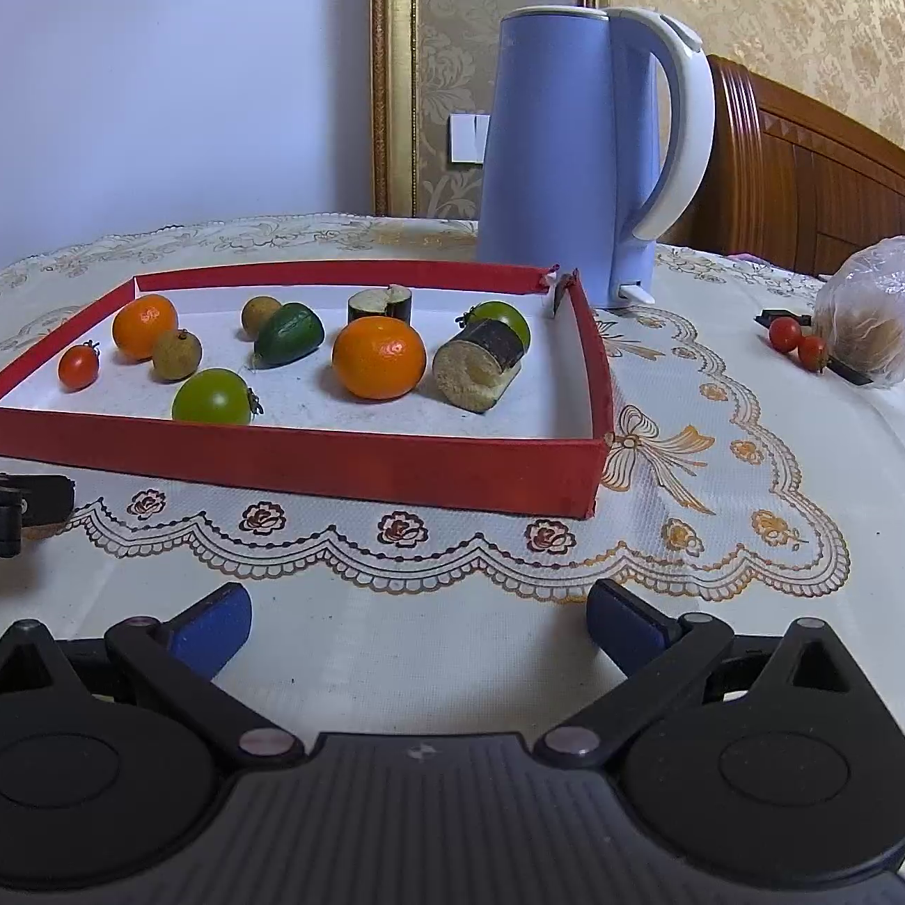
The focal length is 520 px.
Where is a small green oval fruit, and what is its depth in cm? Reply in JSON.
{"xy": [292, 331], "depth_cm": 26.6}
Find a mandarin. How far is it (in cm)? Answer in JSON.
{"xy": [377, 353], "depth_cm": 23.2}
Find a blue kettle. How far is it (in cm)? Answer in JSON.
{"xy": [578, 193], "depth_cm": 31.1}
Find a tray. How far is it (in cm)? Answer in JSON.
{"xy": [528, 457], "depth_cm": 16.8}
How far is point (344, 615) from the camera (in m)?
0.154
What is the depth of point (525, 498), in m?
0.181
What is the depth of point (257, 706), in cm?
12.7
